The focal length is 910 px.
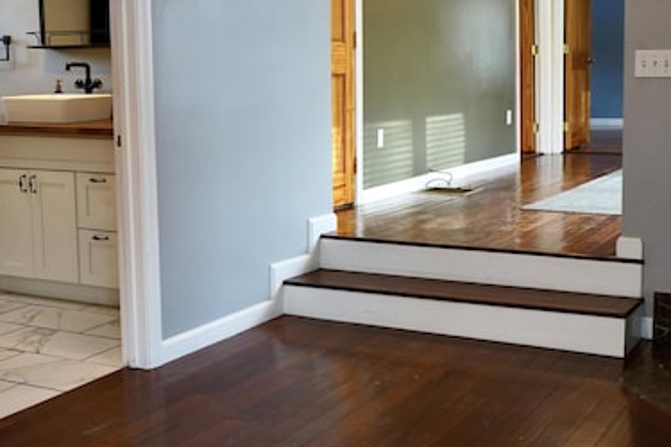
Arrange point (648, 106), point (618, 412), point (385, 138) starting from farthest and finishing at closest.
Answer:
point (385, 138) → point (648, 106) → point (618, 412)

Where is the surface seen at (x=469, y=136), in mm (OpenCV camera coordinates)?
(1068, -689, 7176)

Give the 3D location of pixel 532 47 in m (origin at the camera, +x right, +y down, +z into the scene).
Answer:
(1.86, -1.67, 8.44)

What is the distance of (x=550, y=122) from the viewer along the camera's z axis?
856 cm

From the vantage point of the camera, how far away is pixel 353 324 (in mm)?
4262

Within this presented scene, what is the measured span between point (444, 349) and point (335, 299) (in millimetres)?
662

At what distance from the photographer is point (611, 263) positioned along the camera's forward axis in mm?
3934

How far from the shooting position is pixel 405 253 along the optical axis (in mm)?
4443

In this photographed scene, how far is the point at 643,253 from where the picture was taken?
3877 mm

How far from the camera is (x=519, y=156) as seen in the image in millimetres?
8088

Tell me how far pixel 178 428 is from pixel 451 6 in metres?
4.53

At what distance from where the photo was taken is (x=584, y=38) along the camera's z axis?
8869 mm

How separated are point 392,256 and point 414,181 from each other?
196cm

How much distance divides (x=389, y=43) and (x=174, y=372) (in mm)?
3087

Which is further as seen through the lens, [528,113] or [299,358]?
[528,113]

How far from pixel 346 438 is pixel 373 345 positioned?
3.23 ft

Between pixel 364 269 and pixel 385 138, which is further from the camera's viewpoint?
pixel 385 138

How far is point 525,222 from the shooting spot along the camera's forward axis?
495 cm

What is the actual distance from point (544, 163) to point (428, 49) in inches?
75.9

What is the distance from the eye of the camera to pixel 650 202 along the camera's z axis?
3819mm

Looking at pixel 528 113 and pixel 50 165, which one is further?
pixel 528 113

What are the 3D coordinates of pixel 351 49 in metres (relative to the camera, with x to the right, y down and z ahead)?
(0.10, -1.07, 5.57)

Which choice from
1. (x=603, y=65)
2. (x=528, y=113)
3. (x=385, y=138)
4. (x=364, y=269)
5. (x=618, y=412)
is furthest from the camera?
(x=603, y=65)
